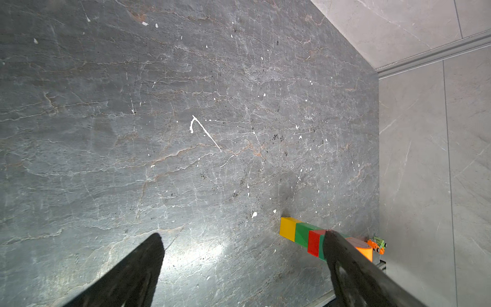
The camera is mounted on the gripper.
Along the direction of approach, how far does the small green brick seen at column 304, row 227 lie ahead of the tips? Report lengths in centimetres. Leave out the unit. 14.6
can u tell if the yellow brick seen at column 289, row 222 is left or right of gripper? right
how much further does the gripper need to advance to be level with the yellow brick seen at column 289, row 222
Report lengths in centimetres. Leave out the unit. 17.5
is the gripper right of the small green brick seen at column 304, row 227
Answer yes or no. no
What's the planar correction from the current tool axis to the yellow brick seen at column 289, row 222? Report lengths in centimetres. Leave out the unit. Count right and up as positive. 8.6, -18.5
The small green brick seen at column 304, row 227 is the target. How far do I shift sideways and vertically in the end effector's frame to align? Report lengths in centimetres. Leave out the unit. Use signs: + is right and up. 10.4, -16.5
